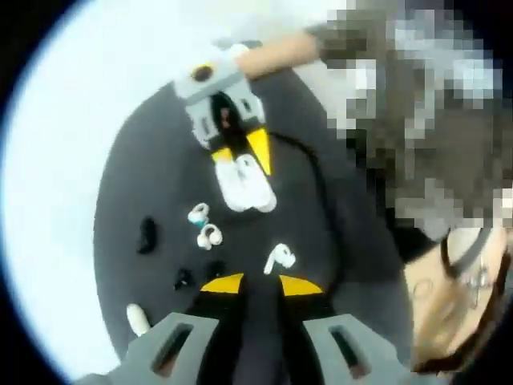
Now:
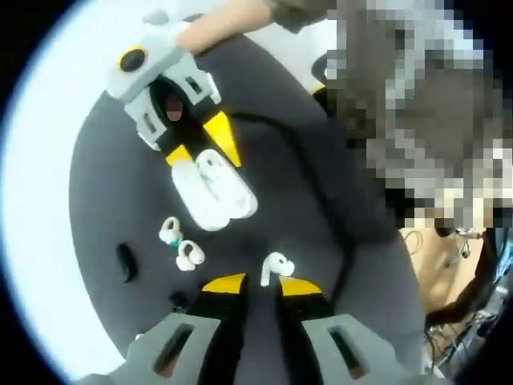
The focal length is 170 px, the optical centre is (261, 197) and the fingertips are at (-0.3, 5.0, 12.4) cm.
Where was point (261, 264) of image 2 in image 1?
[268, 253]
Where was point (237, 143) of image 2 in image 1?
[271, 156]
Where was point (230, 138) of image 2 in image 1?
[266, 151]
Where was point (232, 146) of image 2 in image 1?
[267, 157]
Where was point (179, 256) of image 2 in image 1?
[201, 235]
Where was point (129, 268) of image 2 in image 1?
[148, 239]
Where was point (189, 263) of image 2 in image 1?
[207, 242]
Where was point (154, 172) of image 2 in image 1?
[197, 163]
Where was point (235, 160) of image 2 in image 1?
[266, 169]
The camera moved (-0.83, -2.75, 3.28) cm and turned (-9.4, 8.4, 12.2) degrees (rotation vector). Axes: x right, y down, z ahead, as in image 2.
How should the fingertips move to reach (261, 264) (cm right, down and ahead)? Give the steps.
In image 1: (268, 253)
Lens distortion: small
Corrected for the turn = (268, 253) rotated by (9.4, -8.4, -12.2) degrees = (252, 224)
Disparity in y = 224 − 264 = -40 px
Pixels from centre = 224 − 197 = 27 px
Depth = (focal length × move down − pixels from centre × move ahead) ÷ disparity = (170 × (-2.75) − 27 × 3.28) ÷ (-40) = (-467.5 − 88.56) ÷ (-40) = -556.06 ÷ (-40) = 13.9 cm
Right of the camera ≈ 0.0 cm
Down from the camera ≈ 5.8 cm
Offset = (right, down, depth) − fingertips = (0.0, 5.8, 13.9) − (-0.3, 5.0, 12.4) = (0.3, 0.8, 1.5) cm
If I closed now, would that point be between the fingertips? maybe
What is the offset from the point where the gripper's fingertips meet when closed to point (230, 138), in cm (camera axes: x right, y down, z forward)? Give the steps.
In image 1: (266, 151)
Lens distortion: too large to triangulate
Depth by eye ≈ 12.9 cm
Right of the camera ≈ -2.5 cm
Down from the camera ≈ -4.7 cm
Offset = (right, down, depth) − fingertips = (-2.5, -4.7, 12.9) − (-0.3, 5.0, 12.4) = (-2.2, -9.7, 0.5) cm
If I closed now, would that point be between the fingertips? no
